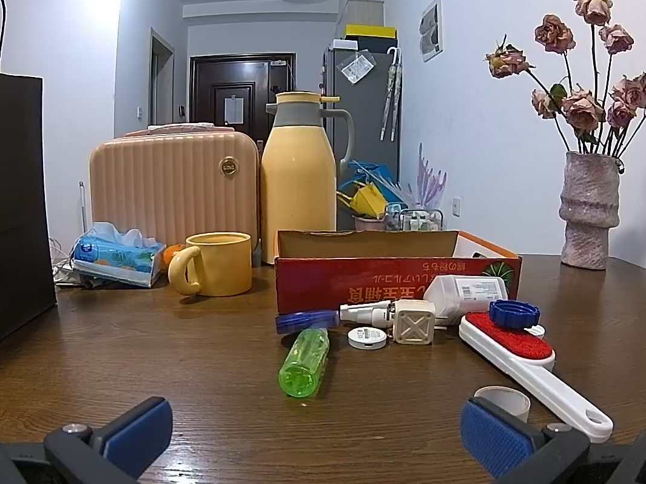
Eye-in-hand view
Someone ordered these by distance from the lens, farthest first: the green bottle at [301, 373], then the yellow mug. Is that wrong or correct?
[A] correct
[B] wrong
[B] wrong

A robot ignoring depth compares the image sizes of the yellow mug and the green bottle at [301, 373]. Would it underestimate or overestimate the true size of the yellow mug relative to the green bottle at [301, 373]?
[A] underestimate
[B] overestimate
[A] underestimate

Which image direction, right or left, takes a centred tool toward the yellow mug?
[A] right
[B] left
[B] left

